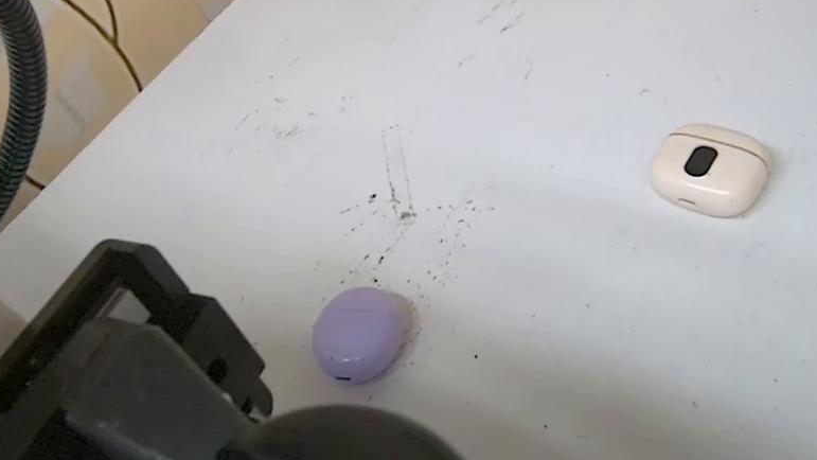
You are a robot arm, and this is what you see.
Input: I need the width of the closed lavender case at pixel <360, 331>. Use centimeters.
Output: 5.2 centimeters
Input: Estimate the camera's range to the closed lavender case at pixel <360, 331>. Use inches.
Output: 14.4 inches
